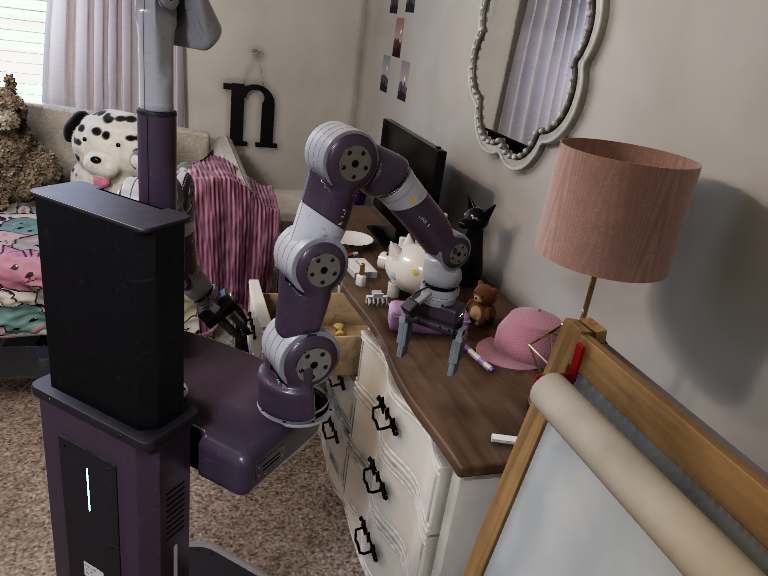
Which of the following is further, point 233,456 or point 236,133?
point 236,133

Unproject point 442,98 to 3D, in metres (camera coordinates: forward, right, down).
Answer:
(2.269, 0.209, -0.676)

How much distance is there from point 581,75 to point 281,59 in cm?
199.8

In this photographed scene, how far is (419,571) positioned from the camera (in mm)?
1244

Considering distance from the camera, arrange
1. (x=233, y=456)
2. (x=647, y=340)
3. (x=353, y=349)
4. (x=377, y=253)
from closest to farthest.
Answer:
(x=233, y=456)
(x=647, y=340)
(x=353, y=349)
(x=377, y=253)

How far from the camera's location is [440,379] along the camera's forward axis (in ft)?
4.39

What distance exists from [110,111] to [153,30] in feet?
6.36

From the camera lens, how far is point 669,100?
48.87 inches

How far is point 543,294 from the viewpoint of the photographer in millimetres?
1662

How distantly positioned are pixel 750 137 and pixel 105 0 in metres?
2.66

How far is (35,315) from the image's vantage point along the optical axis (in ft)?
7.24

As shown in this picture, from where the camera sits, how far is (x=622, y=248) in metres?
1.02

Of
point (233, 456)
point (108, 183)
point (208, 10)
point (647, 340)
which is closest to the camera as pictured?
point (208, 10)

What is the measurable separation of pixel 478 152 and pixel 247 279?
0.95 m

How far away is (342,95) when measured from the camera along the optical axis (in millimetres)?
3267

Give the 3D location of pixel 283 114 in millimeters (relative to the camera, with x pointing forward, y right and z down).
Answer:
(3219, -508, -878)

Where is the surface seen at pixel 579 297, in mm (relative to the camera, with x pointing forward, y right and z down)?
(1517, 466, 23)

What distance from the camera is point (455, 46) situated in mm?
2165

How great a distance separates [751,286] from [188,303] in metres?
1.85

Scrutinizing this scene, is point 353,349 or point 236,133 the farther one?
point 236,133

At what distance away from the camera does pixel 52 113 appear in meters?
2.74

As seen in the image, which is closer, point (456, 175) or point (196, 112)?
point (456, 175)

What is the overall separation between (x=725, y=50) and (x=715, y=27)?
0.05 m
